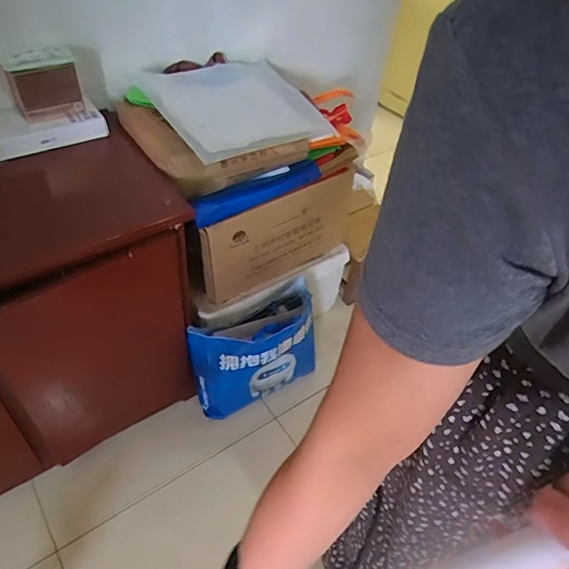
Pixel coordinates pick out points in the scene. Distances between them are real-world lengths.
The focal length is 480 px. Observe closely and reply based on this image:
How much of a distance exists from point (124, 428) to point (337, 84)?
4.379 feet

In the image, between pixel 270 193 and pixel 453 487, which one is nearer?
pixel 453 487

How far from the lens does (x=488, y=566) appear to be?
0.318 meters

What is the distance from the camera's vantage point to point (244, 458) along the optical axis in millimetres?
1351

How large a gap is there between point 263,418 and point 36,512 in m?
0.597

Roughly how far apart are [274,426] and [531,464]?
0.973 meters

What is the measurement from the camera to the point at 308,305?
4.272 ft

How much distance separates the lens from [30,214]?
45.28 inches

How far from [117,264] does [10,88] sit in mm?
452

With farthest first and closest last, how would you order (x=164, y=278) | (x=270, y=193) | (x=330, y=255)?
(x=330, y=255)
(x=270, y=193)
(x=164, y=278)

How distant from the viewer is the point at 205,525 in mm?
1289

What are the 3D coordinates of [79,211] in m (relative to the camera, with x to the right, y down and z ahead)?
(-0.519, -0.186, 1.224)

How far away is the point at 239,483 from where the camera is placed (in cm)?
133.8

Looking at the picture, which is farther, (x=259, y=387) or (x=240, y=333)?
(x=259, y=387)

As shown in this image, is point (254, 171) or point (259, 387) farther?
point (259, 387)

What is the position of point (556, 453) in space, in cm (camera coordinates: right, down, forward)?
(25.6, 15.9, 45.6)

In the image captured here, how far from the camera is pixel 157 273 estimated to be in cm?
103.1

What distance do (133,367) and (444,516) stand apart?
0.826 m

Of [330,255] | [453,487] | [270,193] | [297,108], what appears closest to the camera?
[453,487]

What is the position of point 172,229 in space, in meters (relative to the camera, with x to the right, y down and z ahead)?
(-0.221, -0.109, 0.957)

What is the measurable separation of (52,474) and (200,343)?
0.480 metres

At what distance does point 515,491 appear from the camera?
52.3 cm

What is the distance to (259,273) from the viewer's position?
131.5cm
